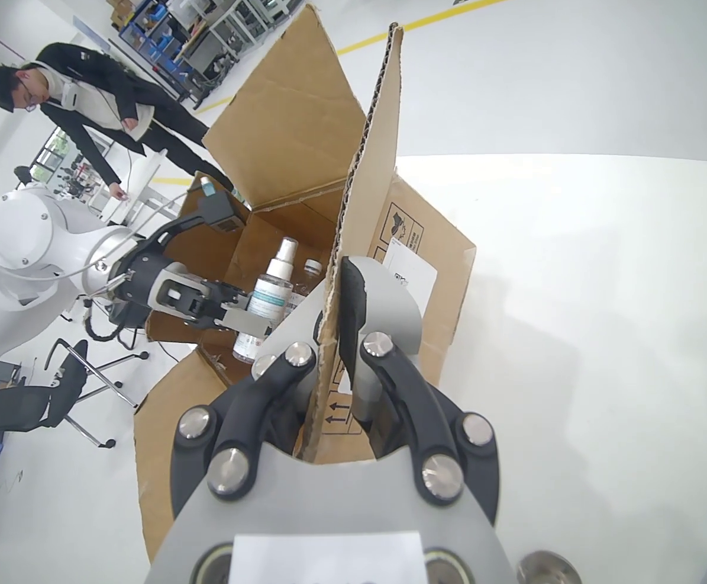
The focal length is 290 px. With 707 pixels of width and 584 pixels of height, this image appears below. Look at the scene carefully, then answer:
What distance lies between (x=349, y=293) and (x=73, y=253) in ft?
0.997

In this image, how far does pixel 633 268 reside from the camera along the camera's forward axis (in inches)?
11.72

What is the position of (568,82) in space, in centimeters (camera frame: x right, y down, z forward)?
(89.0, -85.9, 107.5)

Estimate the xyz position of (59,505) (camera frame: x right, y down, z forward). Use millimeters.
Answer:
(-2270, 1663, 1941)

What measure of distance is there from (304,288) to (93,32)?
649.7cm

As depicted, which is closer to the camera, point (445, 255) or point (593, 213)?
point (445, 255)

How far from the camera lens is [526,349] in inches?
12.95

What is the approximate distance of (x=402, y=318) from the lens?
0.090 m

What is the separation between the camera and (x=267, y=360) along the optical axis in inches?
3.30

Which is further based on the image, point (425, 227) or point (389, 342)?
point (425, 227)

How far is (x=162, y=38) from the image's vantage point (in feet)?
12.587

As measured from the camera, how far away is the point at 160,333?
353mm

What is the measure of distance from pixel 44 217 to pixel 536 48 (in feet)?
6.091

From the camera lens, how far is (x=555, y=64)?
113.4cm

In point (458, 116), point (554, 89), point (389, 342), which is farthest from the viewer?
point (458, 116)

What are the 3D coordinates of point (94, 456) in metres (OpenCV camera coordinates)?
(-1.874, 1.195, 1.909)

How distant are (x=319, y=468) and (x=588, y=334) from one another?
35.6cm

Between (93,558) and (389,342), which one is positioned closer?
(389,342)

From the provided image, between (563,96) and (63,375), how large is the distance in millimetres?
2989

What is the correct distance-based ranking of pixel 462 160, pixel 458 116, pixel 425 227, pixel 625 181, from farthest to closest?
pixel 458 116 > pixel 462 160 > pixel 625 181 > pixel 425 227

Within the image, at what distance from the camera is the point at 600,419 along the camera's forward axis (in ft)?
0.893

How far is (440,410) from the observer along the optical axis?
0.229 feet

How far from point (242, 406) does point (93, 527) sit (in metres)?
2.678
